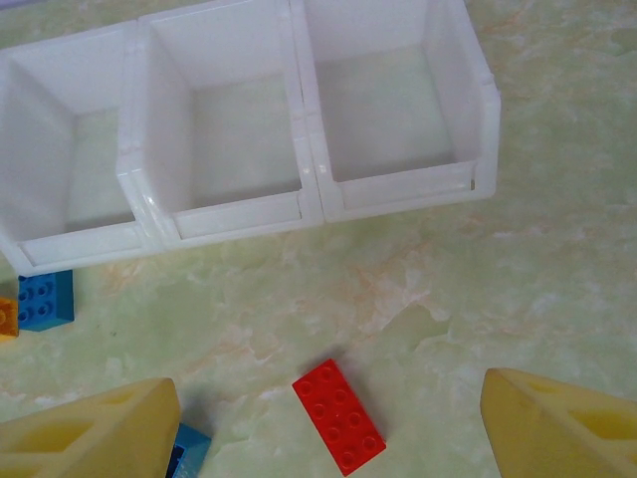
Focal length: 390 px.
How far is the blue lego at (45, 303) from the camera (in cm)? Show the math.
Real span ≈ 4.3 cm
Edges: (44, 274), (47, 328)
Span in the image = √((47 - 44)² + (328 - 274)²) = 54 px
Depth = focal length × real span / span in the image = 390 × 4.3 / 54 = 31.1 cm
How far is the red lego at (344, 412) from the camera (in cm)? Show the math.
Real span ≈ 3.2 cm
Edges: (318, 429), (361, 402)
Span in the image = √((361 - 318)² + (429 - 402)²) = 51 px
Depth = focal length × real span / span in the image = 390 × 3.2 / 51 = 24.5 cm
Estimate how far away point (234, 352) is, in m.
0.286
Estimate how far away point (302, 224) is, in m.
0.280
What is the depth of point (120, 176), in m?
0.259
